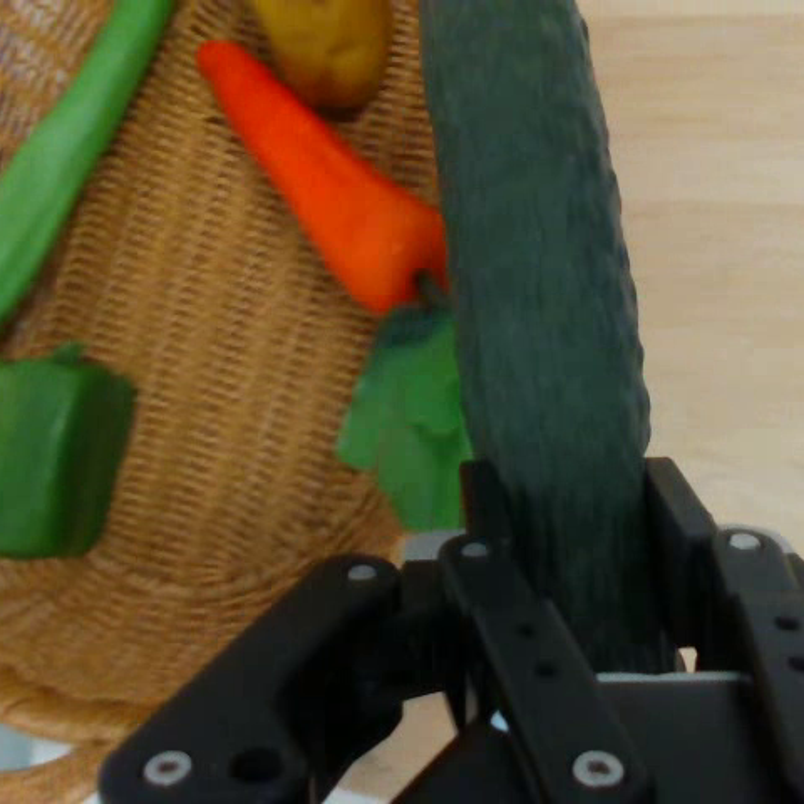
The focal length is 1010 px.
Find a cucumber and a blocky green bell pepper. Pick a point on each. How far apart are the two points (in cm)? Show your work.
Cucumber: at (556, 402), depth: about 18.0 cm
Blocky green bell pepper: at (24, 436), depth: about 37.4 cm
Offset in the image plane: about 16.8 cm
Depth offset = 37.4 - 18.0 = 19.4 cm
Straight-line distance = sqrt(offset in the image plane^2 + depth offset^2) = sqrt(16.8^2 + 19.4^2) = 25.7 cm
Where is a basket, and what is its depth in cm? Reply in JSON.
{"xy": [188, 280], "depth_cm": 43.4}
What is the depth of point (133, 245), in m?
0.44
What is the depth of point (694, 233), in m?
0.38
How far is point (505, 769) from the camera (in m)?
0.10
